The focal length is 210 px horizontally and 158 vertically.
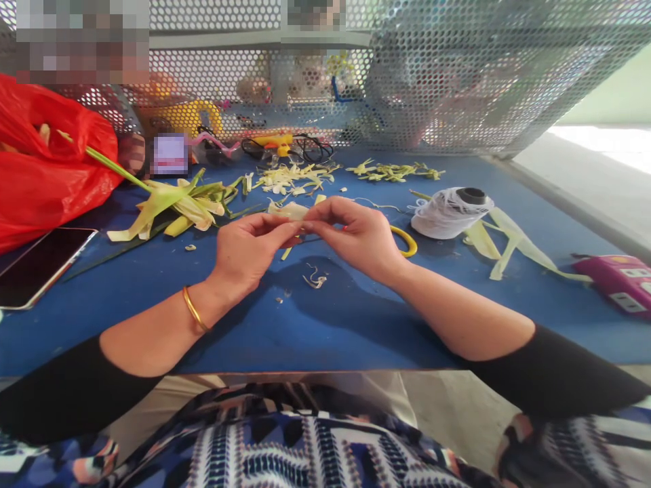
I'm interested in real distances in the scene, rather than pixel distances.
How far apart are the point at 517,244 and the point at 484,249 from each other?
0.062 metres

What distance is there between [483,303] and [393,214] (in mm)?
244

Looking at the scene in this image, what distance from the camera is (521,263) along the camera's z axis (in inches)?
15.45

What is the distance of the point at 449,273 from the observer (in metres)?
0.360

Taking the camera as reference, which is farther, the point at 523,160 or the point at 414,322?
the point at 523,160

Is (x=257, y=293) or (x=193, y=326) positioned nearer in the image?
(x=193, y=326)

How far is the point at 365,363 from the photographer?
24.7 cm

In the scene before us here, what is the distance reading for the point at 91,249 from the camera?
0.257 metres

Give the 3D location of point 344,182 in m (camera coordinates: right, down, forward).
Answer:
(0.035, -0.177, 0.487)

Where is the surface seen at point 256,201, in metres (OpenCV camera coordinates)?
(-0.135, -0.110, 0.400)

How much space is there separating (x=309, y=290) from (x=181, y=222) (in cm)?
24.8

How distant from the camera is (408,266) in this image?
233mm

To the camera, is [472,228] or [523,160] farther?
[523,160]

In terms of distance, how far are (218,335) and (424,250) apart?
0.338 metres

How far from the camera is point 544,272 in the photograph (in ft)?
1.272

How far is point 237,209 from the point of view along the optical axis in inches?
14.85

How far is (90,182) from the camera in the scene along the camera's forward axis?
25.1cm

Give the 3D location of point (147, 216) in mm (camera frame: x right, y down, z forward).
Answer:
(-285, -60, 292)

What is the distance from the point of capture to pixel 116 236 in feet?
0.895

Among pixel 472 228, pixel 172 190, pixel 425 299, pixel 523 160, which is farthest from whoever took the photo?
pixel 523 160

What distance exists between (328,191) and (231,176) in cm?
22.3

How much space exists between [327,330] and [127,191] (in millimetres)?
495

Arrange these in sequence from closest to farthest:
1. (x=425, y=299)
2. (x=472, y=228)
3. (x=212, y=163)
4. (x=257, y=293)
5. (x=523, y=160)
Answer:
(x=425, y=299) < (x=257, y=293) < (x=472, y=228) < (x=212, y=163) < (x=523, y=160)
